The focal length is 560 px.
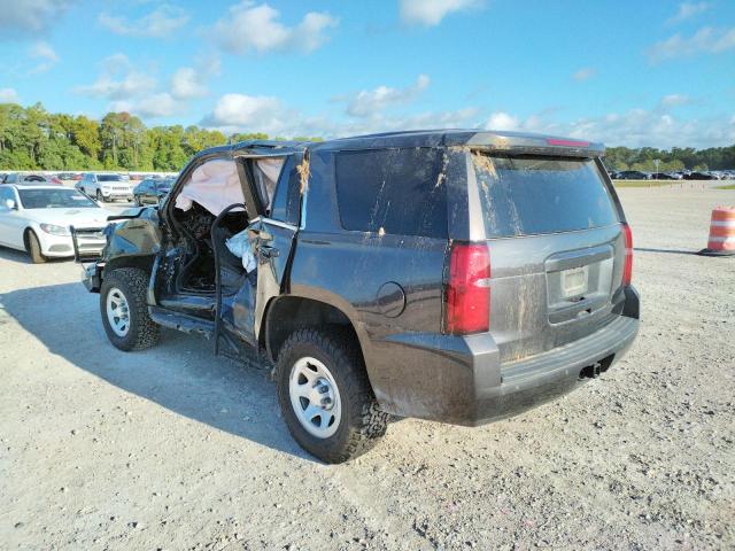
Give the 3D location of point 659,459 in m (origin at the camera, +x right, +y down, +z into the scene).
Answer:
(1.76, 1.11, 3.38)

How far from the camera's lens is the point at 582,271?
324 cm

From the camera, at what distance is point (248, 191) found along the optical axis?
4.16 m

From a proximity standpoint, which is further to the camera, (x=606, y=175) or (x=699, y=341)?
(x=699, y=341)

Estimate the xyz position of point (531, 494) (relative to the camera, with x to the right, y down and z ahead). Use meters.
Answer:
(0.89, 1.19, 3.06)

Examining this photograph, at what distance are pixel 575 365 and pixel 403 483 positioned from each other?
46.0 inches

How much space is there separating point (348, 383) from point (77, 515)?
5.16ft

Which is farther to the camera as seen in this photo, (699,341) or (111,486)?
(699,341)

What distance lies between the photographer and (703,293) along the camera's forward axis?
7691 millimetres

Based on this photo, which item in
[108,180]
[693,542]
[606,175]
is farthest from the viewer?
[108,180]

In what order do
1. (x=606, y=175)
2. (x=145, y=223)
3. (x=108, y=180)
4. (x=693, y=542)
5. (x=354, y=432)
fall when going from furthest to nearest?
(x=108, y=180), (x=145, y=223), (x=606, y=175), (x=354, y=432), (x=693, y=542)

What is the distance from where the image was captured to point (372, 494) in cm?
310

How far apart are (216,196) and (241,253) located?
75cm

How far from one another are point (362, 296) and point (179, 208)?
3.08 metres

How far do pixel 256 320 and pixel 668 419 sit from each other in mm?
2939

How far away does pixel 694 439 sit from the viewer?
3.62m

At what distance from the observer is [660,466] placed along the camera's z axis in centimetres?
330

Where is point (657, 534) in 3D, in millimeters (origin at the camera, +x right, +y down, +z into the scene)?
(1393, 1244, 2693)

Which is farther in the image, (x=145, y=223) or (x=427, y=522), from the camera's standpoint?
(x=145, y=223)

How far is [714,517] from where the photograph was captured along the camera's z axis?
2811mm

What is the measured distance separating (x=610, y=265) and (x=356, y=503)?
2.11 metres

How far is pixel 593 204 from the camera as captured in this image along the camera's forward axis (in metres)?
3.55

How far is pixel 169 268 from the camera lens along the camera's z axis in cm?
522
